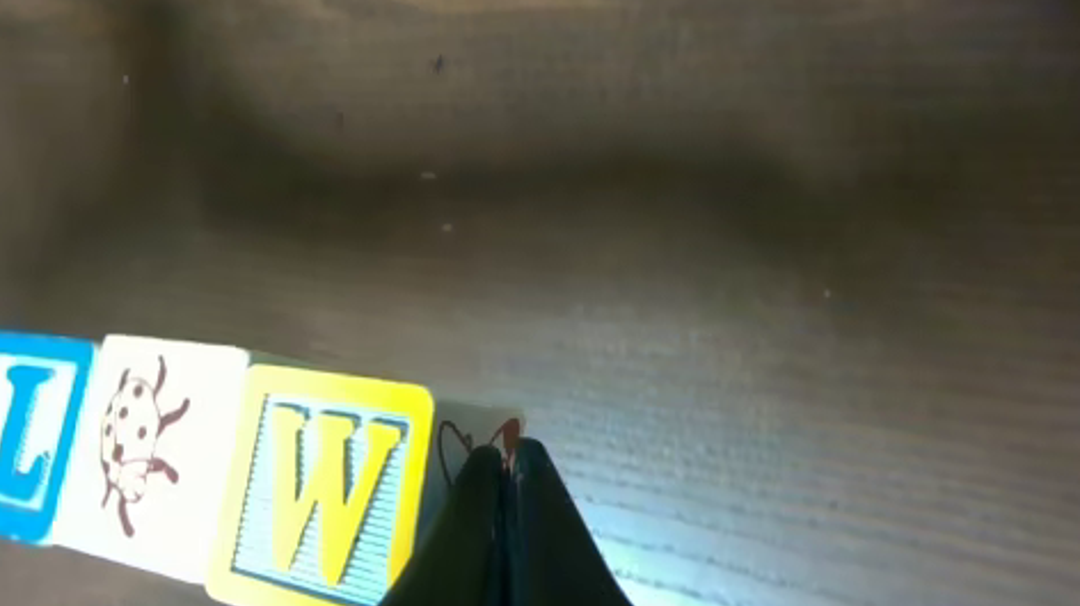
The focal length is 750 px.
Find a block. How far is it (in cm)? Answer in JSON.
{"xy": [163, 394], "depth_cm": 10.4}
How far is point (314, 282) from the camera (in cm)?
23.9
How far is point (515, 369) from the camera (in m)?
0.211
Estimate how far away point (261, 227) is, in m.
0.250
